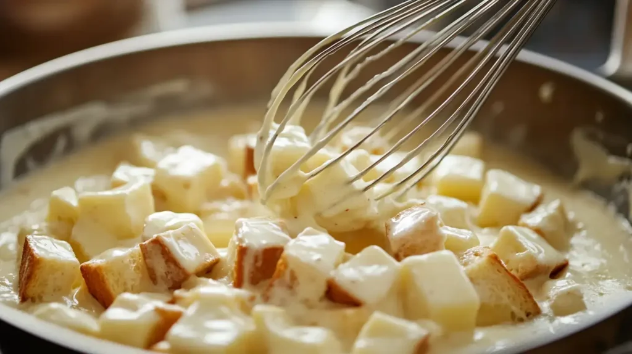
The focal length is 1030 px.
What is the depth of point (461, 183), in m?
0.448
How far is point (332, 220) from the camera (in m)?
0.384
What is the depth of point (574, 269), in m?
0.402
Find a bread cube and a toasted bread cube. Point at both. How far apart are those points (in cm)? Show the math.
Bread cube: at (137, 320), depth ≈ 33.7 cm
Toasted bread cube: at (213, 329), depth ≈ 33.0 cm
Offset in the image plane ≈ 2.6 cm
Depth offset = 33.7 - 33.0 = 0.7 cm
Distance = √(offset in the image plane² + depth offset²) = √(2.6² + 0.7²) = 2.7 cm
